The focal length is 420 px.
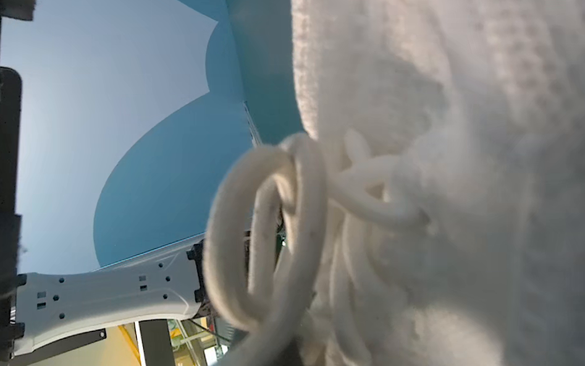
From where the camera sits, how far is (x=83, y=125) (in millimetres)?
698

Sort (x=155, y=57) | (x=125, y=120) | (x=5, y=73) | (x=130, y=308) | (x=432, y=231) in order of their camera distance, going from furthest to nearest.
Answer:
(x=125, y=120), (x=155, y=57), (x=130, y=308), (x=5, y=73), (x=432, y=231)

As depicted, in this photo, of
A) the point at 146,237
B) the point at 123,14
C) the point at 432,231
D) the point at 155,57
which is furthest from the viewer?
the point at 146,237

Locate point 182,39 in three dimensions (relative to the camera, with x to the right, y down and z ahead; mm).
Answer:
(-186, -228, 659)

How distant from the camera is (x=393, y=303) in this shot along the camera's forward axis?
0.092 meters

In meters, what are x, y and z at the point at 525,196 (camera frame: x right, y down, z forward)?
(0.028, 0.001, 0.054)

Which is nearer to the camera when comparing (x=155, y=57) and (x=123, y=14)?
(x=123, y=14)

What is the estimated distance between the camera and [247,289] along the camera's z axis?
8.8cm

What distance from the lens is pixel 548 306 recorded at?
6.0 cm

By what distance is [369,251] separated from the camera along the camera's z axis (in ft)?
0.294

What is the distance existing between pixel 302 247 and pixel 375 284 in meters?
0.017

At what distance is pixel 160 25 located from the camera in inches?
24.95

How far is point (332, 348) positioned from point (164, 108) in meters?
0.691

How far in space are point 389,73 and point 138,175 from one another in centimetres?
77.9

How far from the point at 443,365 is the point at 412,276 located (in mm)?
19

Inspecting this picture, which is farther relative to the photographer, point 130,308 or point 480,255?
point 130,308

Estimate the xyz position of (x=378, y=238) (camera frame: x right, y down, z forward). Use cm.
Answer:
(1.7, 0.9, 8.7)

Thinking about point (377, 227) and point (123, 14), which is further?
point (123, 14)

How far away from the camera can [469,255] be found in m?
0.070

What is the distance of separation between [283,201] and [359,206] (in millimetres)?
16

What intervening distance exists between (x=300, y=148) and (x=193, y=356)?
1531mm

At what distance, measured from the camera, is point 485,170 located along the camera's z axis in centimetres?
5.8

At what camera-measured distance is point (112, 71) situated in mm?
659
